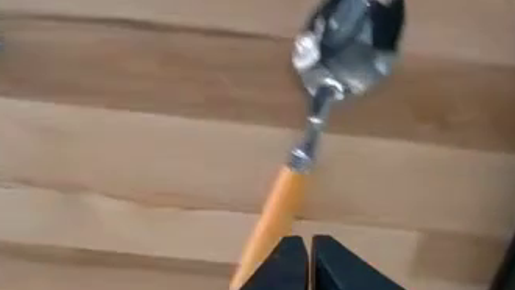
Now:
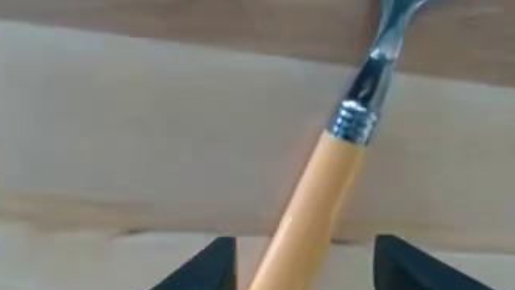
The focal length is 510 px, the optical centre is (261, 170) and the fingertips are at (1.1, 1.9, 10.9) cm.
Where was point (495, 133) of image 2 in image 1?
[388, 164]
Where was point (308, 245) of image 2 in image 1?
[278, 223]
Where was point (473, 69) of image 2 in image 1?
[370, 131]
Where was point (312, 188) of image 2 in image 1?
[279, 195]
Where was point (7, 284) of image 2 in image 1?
[128, 232]
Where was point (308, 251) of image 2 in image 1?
[279, 228]
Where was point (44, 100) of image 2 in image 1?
[141, 145]
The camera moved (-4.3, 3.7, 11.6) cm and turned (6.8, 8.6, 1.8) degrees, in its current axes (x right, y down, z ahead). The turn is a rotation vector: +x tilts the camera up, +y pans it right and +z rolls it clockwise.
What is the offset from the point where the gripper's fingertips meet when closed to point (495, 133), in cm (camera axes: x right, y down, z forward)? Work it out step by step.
Same point in image 1: (388, 164)
Lens distortion: small
Without the rotation = (388, 164) rotated by (-6.8, -8.6, -1.8) degrees = (310, 221)
Disparity in x = 310 - 495 = -185 px
Pixels from centre = 310 - 261 = 49 px
Depth = (focal length * move right - pixels from centre * move ahead) / disparity = (510 * (-4.3) - 49 * 11.6) / (-185) = (-2193 - 568.4) / (-185) = -2761.4 / (-185) = 14.9 cm
Right of the camera = (x - centre x) * depth / focal length = (495 - 261) * 14.9 / 510 = 6.8 cm
Down from the camera = (y - centre y) * depth / focal length = (133 - 170) * 14.9 / 510 = -1.1 cm
Offset = (right, down, depth) - fingertips = (6.8, -1.1, 14.9) - (1.1, 1.9, 10.9) = (5.7, -3.0, 4.0) cm
Between the fingers? no
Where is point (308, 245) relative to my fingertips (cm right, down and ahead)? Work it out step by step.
Same point in image 1: (278, 223)
Lens distortion: small
Without the rotation = (278, 223) rotated by (-6.8, -8.6, -1.8) degrees = (203, 287)
Disparity in x = 203 - 308 = -105 px
Pixels from centre = 203 - 261 = -58 px
Depth = (focal length * move right - pixels from centre * move ahead) / disparity = (510 * (-4.3) - (-58) * 11.6) / (-105) = (-2193 - (-672.8)) / (-105) = -1520.2 / (-105) = 14.5 cm
Right of the camera = (x - centre x) * depth / focal length = (308 - 261) * 14.5 / 510 = 1.3 cm
Down from the camera = (y - centre y) * depth / focal length = (245 - 170) * 14.5 / 510 = 2.1 cm
Offset = (right, down, depth) - fingertips = (1.3, 2.1, 14.5) - (1.1, 1.9, 10.9) = (0.2, 0.2, 3.6) cm
Between the fingers? no
